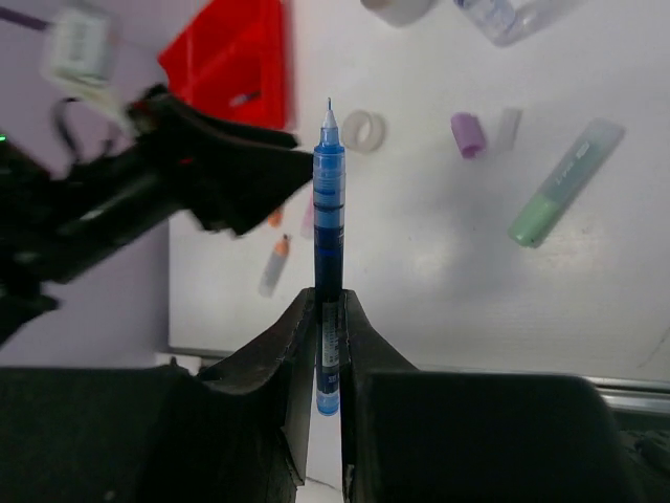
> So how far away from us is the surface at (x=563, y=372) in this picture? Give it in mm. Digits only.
342
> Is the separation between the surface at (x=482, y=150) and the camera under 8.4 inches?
nope
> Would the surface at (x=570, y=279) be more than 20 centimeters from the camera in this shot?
yep
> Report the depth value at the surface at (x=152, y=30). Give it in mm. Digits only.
910
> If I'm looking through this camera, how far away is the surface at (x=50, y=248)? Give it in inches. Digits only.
10
